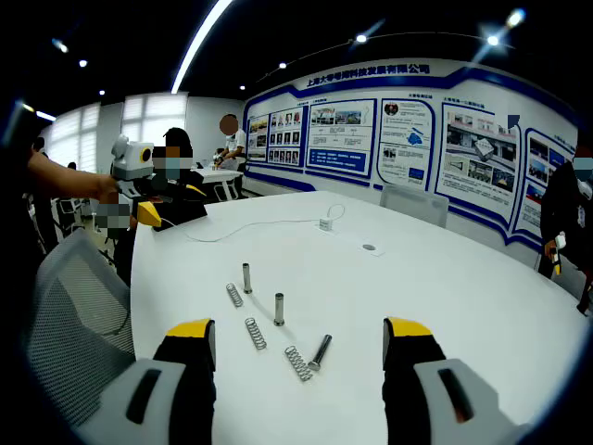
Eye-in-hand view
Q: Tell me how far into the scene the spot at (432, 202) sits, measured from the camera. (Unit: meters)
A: 0.938 meters
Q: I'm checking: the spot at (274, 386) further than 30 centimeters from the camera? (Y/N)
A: N
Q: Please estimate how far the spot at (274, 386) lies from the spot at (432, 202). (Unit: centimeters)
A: 115.6 centimeters
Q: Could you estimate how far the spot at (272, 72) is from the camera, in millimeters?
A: 3123 millimeters
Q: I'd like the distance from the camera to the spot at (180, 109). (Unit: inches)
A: 127.9 inches
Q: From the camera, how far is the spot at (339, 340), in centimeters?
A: 24.6 centimeters
